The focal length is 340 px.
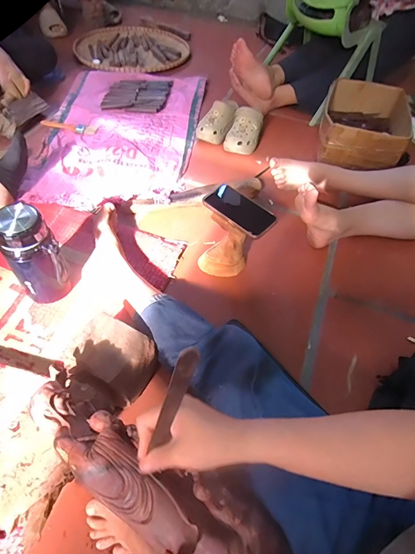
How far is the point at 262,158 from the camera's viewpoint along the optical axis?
109.2cm

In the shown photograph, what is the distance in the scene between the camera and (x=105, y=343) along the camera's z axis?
59.5cm

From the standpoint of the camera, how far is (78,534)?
0.513 meters

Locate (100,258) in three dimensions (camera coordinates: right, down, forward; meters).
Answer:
(-0.239, -0.042, 0.767)

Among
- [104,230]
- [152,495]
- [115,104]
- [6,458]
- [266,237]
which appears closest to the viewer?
[152,495]

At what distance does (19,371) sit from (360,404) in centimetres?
65.1

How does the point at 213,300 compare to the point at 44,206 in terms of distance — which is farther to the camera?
the point at 44,206

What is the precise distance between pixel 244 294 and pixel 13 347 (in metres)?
0.495

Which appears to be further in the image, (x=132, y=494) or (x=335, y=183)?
(x=335, y=183)

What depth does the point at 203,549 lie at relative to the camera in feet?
1.259

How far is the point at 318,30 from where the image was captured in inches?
44.40

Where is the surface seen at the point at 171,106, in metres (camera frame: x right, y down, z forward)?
(-0.128, -0.614, 1.230)

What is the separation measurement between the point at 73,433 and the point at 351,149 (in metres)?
1.008

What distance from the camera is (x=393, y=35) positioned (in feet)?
4.169

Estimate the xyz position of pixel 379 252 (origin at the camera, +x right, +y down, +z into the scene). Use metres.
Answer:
(0.445, -0.064, 0.884)

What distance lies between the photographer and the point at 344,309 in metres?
0.771

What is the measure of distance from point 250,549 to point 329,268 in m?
0.640

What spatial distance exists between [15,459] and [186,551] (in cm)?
28.2

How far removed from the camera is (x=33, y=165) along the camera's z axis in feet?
3.318

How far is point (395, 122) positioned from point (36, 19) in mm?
1548

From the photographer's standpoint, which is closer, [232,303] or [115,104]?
[232,303]

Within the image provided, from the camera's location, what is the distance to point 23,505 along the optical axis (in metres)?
0.465

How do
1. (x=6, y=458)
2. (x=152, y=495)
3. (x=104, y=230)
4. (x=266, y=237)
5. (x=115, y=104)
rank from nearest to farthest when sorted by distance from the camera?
(x=152, y=495) < (x=6, y=458) < (x=104, y=230) < (x=266, y=237) < (x=115, y=104)
